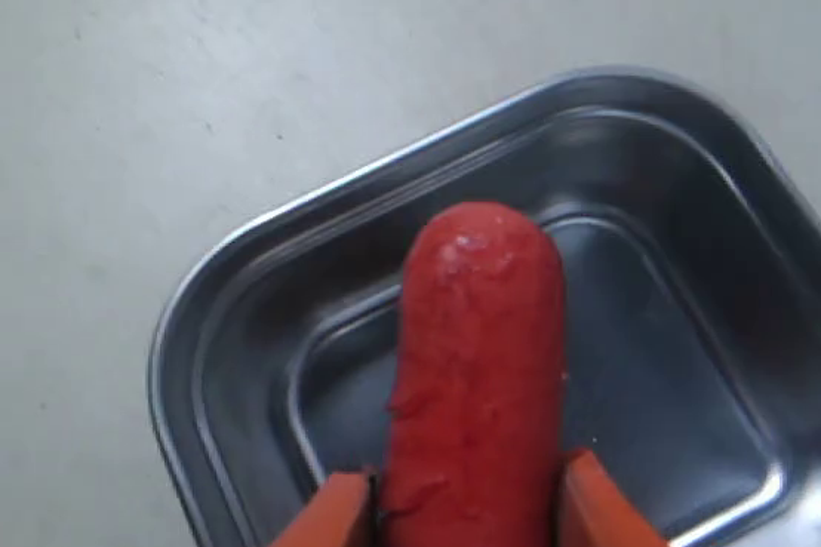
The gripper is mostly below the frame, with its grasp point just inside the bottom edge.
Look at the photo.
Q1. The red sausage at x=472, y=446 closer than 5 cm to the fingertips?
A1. yes

